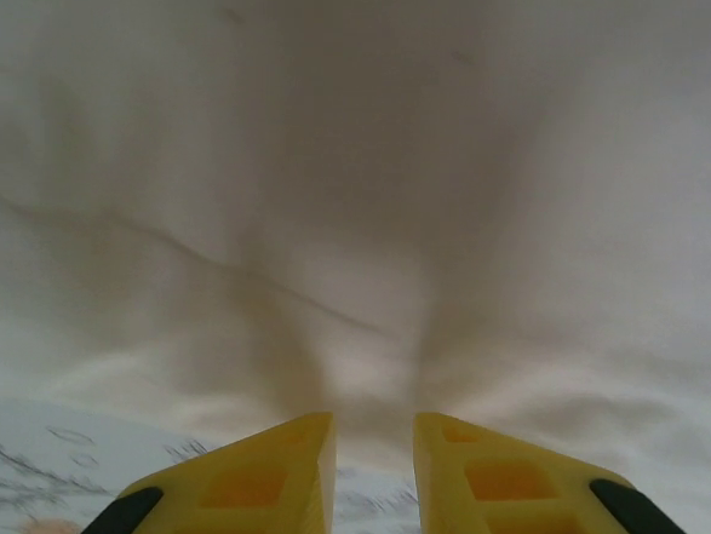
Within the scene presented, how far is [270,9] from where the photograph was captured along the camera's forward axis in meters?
0.07

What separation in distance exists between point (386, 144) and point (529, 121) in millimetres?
24

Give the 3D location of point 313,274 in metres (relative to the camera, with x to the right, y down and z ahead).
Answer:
(-0.009, 0.001, 0.097)

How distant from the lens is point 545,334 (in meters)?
0.10

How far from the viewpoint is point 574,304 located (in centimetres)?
10.0

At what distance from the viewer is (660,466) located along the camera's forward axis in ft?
0.44

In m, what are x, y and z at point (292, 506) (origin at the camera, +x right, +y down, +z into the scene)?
(-0.008, 0.031, 0.061)

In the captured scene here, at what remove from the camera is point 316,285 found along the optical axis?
98mm

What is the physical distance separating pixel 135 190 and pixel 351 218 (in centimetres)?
4.0

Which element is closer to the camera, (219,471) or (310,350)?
(219,471)

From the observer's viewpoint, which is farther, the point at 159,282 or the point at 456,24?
the point at 159,282

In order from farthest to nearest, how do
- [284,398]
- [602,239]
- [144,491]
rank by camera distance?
[284,398] > [602,239] > [144,491]

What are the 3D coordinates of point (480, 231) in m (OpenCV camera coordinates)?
(0.024, -0.007, 0.090)

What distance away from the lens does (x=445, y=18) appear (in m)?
0.07

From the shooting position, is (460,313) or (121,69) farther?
(460,313)

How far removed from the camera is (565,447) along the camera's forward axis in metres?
0.13

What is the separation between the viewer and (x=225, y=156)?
8.3cm

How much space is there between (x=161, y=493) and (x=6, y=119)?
67 mm

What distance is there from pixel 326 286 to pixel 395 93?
0.04 metres

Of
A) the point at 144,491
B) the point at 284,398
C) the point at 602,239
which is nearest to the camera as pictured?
the point at 144,491

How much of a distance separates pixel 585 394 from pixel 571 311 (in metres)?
0.03

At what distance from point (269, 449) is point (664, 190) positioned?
0.08 metres

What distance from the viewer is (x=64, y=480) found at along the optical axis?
0.14 m
